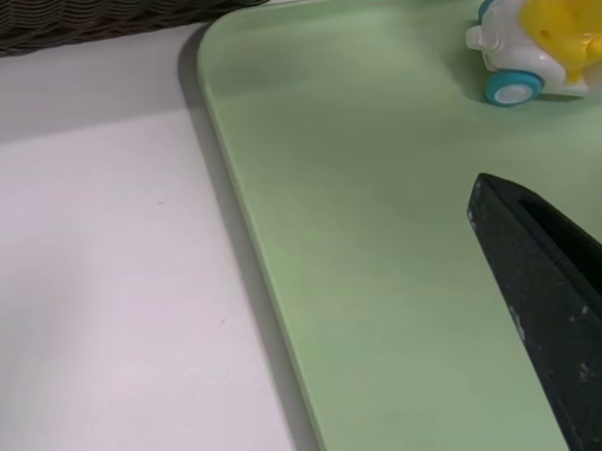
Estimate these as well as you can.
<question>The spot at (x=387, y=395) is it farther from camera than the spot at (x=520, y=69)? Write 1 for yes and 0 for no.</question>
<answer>0</answer>
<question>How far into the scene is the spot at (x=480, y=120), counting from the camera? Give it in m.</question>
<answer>0.363 metres</answer>
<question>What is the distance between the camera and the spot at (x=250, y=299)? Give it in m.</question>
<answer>0.294 metres</answer>
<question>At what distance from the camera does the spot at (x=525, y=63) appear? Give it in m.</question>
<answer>0.345 metres</answer>
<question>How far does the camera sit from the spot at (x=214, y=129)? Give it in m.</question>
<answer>0.322 metres</answer>
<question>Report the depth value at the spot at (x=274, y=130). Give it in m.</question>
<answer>0.327 metres</answer>
